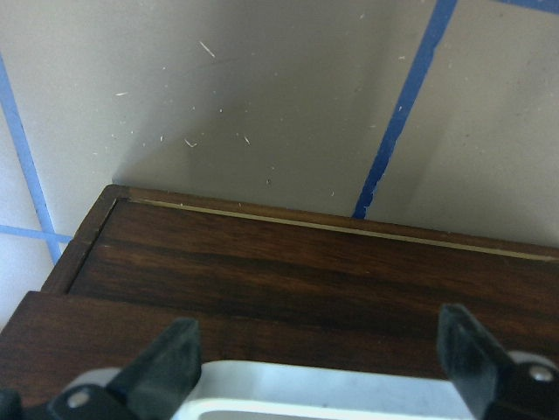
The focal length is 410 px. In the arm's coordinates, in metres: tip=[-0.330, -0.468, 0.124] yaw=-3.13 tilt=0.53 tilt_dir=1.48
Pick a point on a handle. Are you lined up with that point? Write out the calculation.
Handle: at (323, 394)
Where the gripper would land: (319, 132)
Error right in the image ≈ 0.003 m
Error up in the image ≈ -0.008 m
Image right, in the arm's axes = (cos(yaw), sin(yaw)) = (cos(-3.13), sin(-3.13)) = (-1.000, -0.012)
Image up, in the arm's axes = (-sin(yaw), cos(yaw)) = (0.012, -1.000)
Move = error right * image right + error up * image up = 0.003 * (-1.000, -0.012) + (-0.008) * (0.012, -1.000) = (-0.003, 0.008) m
Goal = tip + move = (-0.330, -0.468) + (-0.003, 0.008) = (-0.333, -0.460) m
Distance to move = sqrt((-0.003)^2 + 0.008^2) = 0.009 m
Lined up (within 0.02 m)? 0.009 < 0.02, so yes
